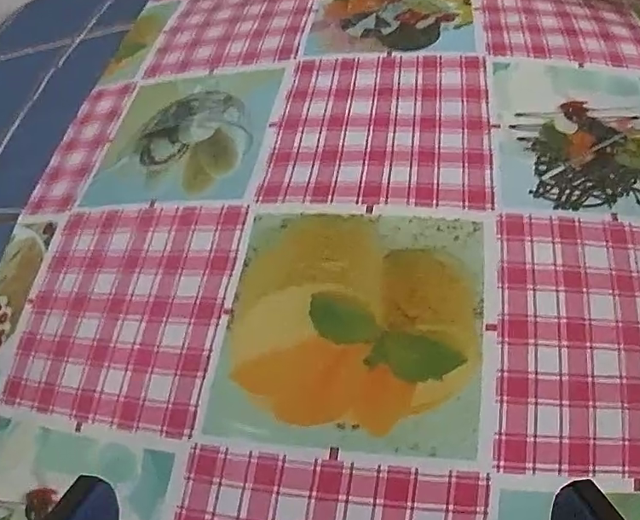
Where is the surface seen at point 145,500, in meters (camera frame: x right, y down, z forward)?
(-0.075, 0.100, 0.196)

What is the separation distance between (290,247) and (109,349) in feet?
0.34

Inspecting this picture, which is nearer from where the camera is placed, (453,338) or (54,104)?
(453,338)

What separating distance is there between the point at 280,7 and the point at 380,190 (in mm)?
214

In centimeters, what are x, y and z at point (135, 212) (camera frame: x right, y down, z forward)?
(-10.6, -2.9, 29.0)

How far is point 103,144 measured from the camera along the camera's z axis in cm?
33.6

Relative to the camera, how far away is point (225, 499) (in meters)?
0.19

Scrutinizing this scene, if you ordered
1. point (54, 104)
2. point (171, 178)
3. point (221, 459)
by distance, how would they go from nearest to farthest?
point (221, 459)
point (171, 178)
point (54, 104)

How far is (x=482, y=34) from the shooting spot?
322 mm

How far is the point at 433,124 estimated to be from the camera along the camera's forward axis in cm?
28.7

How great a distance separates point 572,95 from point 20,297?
35.0 centimetres

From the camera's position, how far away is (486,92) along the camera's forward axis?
293mm

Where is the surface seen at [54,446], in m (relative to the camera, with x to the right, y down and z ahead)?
(-0.129, 0.086, 0.218)

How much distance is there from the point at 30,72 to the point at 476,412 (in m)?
0.49

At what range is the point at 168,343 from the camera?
0.782 ft

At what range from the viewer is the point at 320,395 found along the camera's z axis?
211mm

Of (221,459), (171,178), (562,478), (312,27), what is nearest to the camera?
(562,478)

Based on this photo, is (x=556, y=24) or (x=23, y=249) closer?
(x=23, y=249)

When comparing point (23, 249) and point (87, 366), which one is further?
point (23, 249)

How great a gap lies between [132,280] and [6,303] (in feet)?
0.30

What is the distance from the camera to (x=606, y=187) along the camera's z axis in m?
0.24

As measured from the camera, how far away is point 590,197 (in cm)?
24.1

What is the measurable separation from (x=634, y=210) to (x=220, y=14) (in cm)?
34.3
